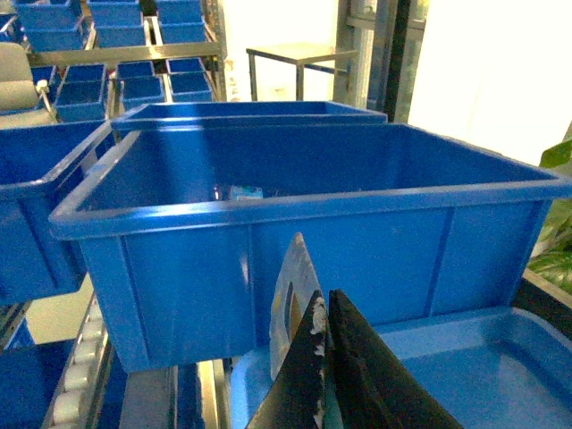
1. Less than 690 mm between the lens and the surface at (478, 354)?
yep
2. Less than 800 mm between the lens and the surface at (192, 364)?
yep
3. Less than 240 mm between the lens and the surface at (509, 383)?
nope
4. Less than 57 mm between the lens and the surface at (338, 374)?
nope
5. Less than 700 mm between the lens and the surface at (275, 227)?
yep
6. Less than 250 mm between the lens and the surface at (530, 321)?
nope
